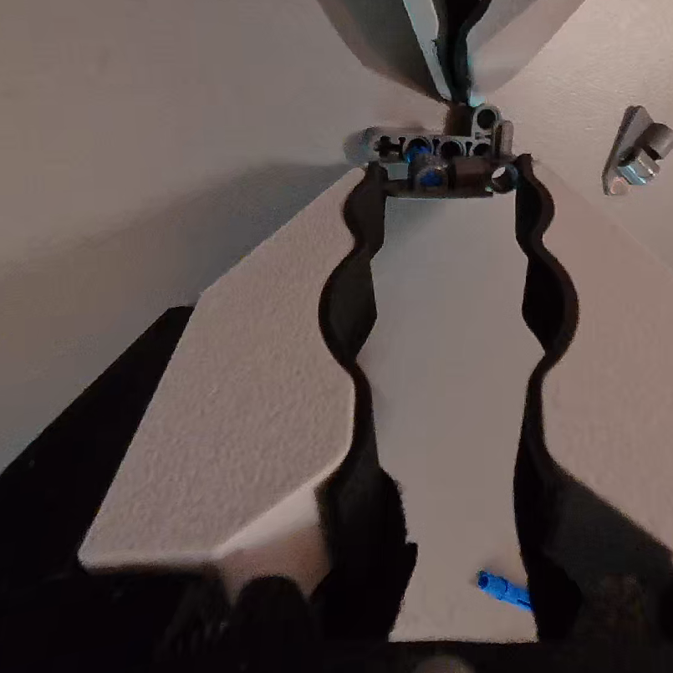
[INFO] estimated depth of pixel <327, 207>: 11.3 cm.
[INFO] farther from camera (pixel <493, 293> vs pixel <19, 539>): Pixel <493, 293>.
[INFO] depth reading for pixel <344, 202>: 11.4 cm.
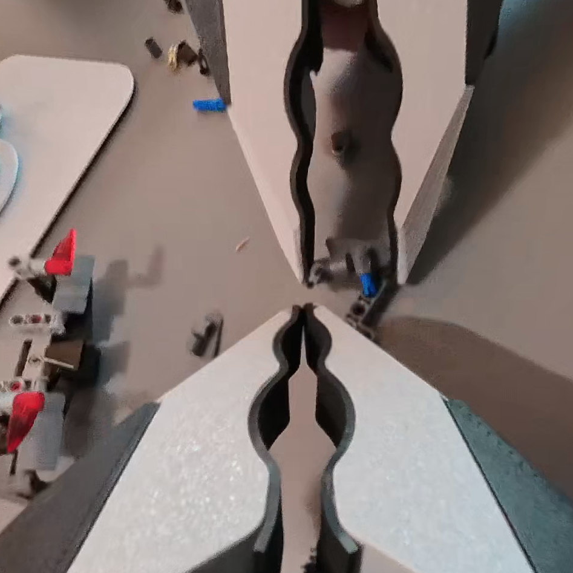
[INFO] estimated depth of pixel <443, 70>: 15.1 cm.
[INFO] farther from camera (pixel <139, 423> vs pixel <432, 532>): Pixel <139, 423>.
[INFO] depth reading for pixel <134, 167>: 28.4 cm.
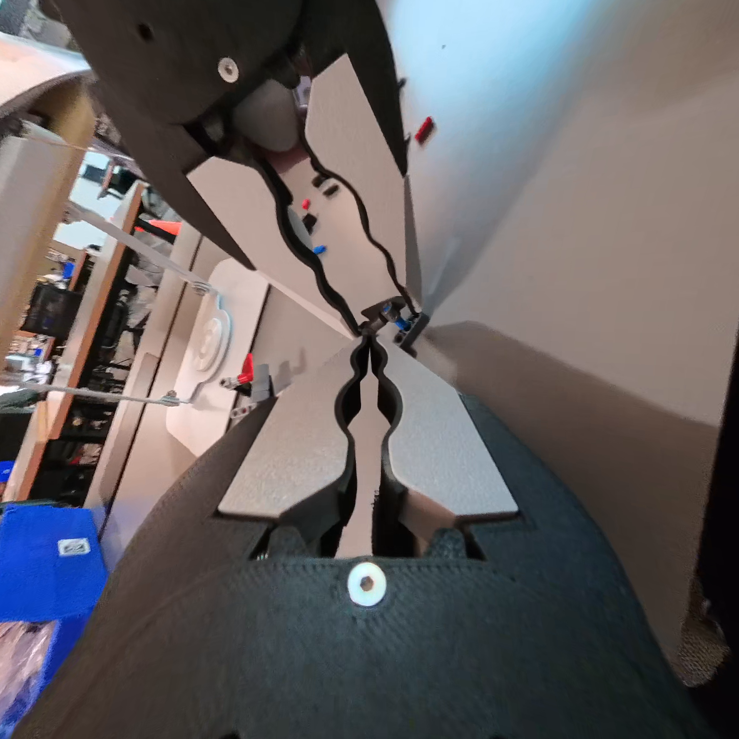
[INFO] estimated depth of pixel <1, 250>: 20.1 cm.
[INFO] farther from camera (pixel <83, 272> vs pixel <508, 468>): Pixel <83, 272>.
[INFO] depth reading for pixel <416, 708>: 3.8 cm.
